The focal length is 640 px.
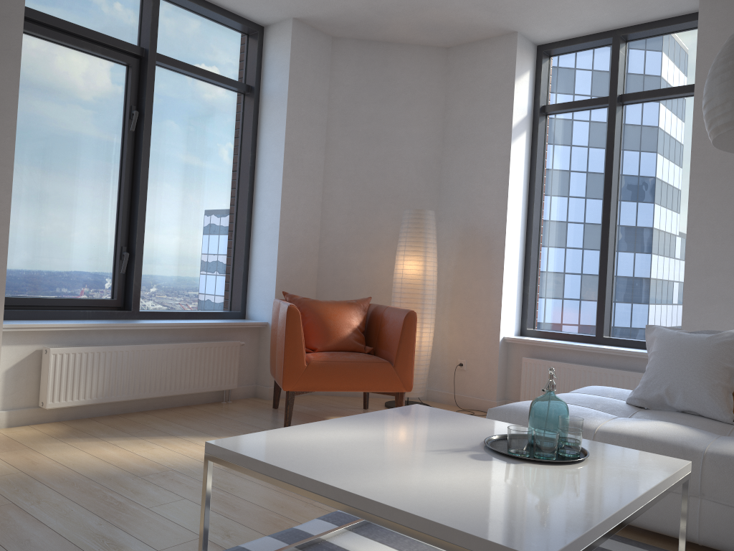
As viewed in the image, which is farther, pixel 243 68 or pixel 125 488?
pixel 243 68

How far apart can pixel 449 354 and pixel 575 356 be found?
1.03m

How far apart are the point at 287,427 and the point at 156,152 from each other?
314cm

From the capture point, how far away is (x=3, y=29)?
3423 mm

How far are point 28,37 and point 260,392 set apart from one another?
2903mm

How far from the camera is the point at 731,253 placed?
3959 millimetres

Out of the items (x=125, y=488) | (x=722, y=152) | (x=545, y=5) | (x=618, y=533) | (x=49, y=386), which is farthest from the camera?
(x=545, y=5)

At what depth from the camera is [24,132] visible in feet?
13.0

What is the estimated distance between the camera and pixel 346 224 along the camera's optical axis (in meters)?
5.34

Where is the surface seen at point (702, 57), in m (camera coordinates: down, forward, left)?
(-1.41, 4.12, -2.18)

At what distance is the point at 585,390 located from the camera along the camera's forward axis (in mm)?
3562

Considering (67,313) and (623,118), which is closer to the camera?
(67,313)

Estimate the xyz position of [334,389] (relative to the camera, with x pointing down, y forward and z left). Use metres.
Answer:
(0.72, 4.01, 0.21)

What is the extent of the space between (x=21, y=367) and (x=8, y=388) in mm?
132

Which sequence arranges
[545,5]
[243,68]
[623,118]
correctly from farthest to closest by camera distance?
1. [243,68]
2. [623,118]
3. [545,5]

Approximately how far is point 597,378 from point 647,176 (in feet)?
5.12

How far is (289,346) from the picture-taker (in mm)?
3926

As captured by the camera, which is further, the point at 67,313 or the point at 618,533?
the point at 67,313

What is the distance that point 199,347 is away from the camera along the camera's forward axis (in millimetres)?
4503

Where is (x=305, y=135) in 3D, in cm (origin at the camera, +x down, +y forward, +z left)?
(-114, 515, 50)

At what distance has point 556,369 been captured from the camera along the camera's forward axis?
15.4 feet

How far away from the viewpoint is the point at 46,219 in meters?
4.08

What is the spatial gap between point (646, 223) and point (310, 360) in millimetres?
2712
